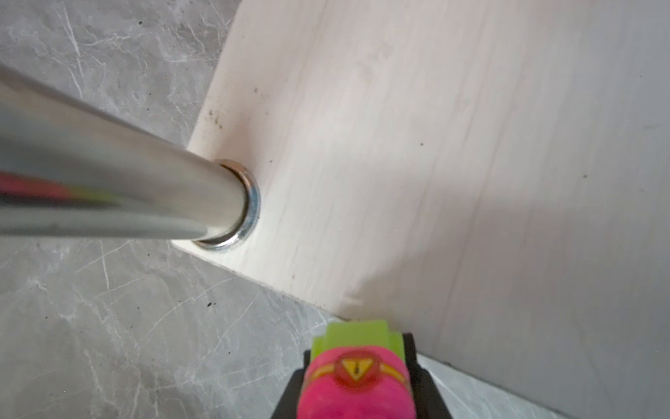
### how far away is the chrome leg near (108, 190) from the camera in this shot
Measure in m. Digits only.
0.070

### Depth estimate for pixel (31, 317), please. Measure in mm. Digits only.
221

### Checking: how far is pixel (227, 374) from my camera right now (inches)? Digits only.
7.3

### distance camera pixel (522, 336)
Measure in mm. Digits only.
92

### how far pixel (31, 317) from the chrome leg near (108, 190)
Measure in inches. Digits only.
8.6

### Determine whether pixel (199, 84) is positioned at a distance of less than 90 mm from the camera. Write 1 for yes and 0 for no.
0

